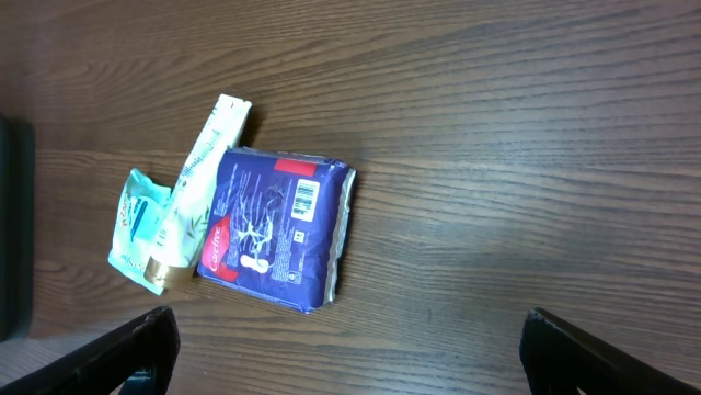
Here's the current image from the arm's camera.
### How far are the tips of the gripper jaws from the purple pack? I need it in millimeters.
213 mm

### Would you say the teal packet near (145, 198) is less than 300 mm from the gripper's fingertips? (Y/N)
N

